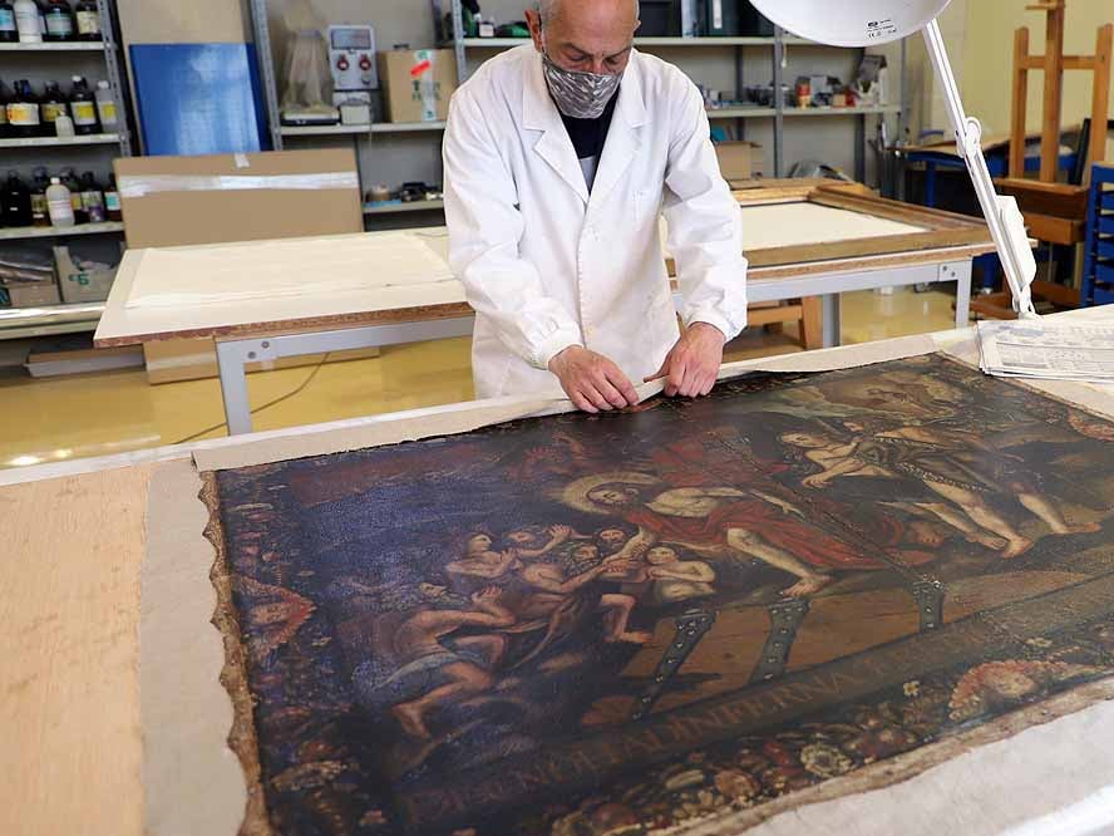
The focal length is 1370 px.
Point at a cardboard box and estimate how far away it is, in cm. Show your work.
Location: (232, 217)
Endpoints: (133, 247), (353, 151)
Size in pixels = sqrt((353 - 133)^2 + (247 - 151)^2) = 240 px
Actual size ≈ 81.1 cm
Depth = focal length * actual size / size in pixels = 1370 * 81.1 / 240 = 462.9 cm
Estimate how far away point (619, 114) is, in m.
2.34
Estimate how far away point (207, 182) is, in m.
4.61
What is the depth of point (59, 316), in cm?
460.8
